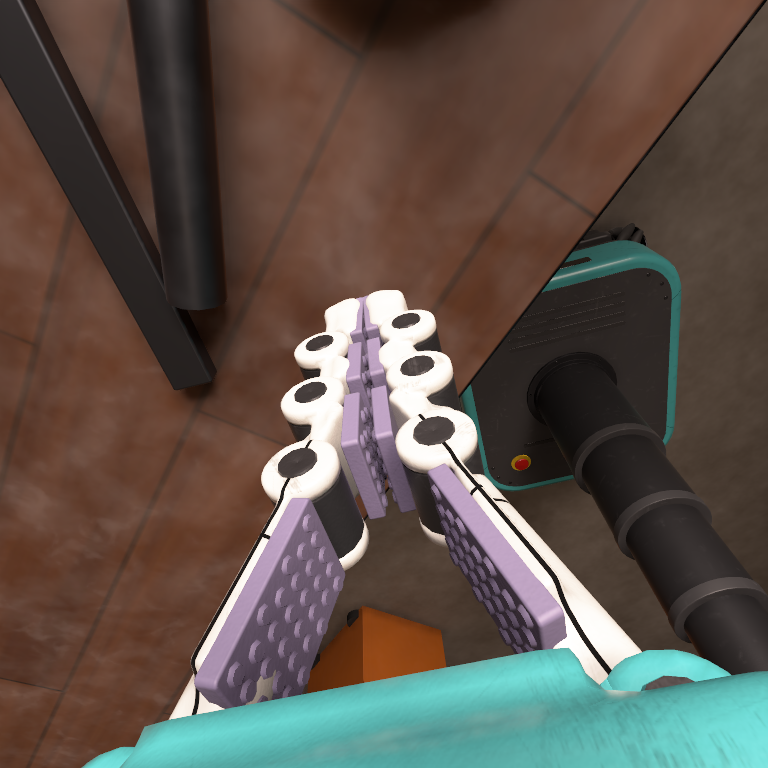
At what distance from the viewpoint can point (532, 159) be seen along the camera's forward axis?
266 mm

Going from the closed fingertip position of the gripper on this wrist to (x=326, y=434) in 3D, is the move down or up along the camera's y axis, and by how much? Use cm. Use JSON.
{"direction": "down", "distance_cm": 2.0}

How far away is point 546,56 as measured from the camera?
24.2 centimetres

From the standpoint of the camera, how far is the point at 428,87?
246 mm

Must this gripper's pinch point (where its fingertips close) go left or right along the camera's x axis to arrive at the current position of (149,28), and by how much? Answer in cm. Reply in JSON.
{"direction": "left", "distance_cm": 9.1}

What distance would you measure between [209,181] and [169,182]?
0.059 ft

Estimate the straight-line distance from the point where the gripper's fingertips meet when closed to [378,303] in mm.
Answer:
14

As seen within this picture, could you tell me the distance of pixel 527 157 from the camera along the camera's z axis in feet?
0.870

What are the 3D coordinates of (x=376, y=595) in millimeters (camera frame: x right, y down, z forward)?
(-27, 771, 1850)

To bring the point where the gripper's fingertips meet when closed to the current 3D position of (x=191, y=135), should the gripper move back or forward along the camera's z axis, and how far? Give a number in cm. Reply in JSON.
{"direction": "forward", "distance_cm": 7.7}

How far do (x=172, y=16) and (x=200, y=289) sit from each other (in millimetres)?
116

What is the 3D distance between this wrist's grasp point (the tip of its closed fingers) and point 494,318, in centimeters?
18.1

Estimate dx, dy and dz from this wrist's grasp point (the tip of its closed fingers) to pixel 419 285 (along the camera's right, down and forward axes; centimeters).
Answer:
(2.4, -4.9, 15.0)

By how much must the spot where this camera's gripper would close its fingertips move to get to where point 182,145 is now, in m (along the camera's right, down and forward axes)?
(-0.087, -0.097, 0.077)

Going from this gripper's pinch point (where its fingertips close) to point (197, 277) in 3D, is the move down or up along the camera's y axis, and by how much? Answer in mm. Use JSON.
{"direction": "up", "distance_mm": 45}

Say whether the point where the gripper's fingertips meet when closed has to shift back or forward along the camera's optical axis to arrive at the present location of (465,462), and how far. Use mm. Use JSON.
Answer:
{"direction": "back", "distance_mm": 60}

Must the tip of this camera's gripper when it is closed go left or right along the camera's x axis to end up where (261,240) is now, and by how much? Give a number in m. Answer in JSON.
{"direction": "left", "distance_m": 0.065}

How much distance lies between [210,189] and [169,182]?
18 millimetres

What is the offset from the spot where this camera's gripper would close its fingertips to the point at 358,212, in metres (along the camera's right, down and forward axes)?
(-0.011, -0.084, 0.127)

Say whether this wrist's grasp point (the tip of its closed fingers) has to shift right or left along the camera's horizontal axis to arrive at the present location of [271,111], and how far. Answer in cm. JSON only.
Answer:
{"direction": "left", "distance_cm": 5.2}
